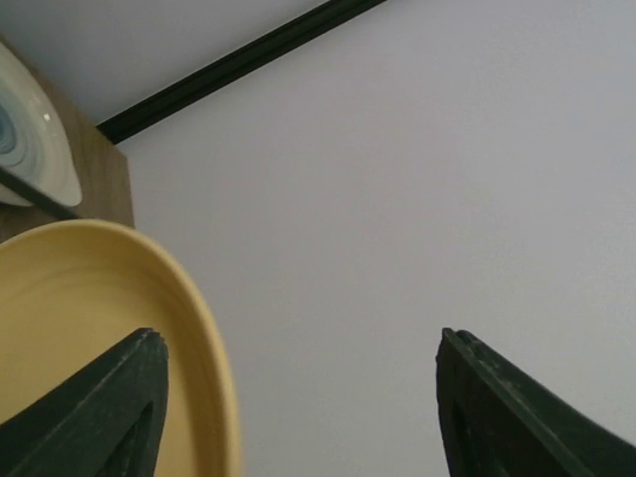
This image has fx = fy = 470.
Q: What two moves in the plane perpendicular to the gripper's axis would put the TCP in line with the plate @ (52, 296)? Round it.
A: left: 11 cm, down: 6 cm
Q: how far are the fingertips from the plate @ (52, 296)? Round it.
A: 16 cm
